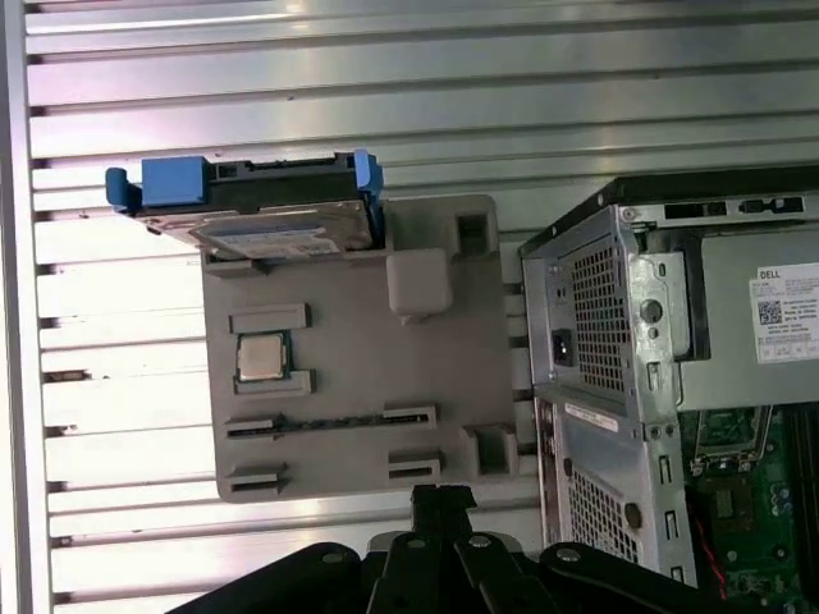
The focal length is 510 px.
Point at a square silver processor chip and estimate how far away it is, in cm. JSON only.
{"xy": [260, 357], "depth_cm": 35.5}
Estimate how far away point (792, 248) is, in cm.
22.3
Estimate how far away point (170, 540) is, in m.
0.37
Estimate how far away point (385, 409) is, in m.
0.34
